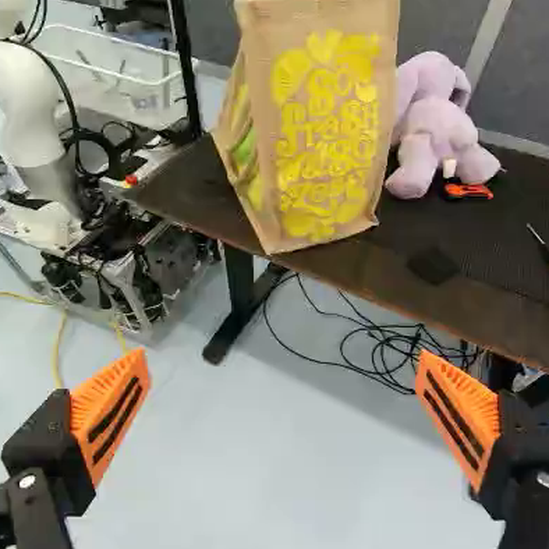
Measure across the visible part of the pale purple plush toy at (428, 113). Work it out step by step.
Real size ≈ 22.4 cm
Edge pixels: (416, 56), (440, 165)
Apparent size = √((440 - 416)² + (165 - 56)²) = 112 px
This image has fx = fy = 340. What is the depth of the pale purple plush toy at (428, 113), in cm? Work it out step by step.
Distance from the camera = focal length × real size / apparent size = 340 × 22.4 / 112 = 68.0 cm
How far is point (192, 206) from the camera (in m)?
0.64
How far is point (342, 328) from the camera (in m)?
1.24
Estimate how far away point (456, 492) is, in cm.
91.4
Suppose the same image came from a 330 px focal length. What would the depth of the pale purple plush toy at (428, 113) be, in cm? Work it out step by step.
Distance from the camera = focal length × real size / apparent size = 330 × 22.4 / 112 = 66.0 cm
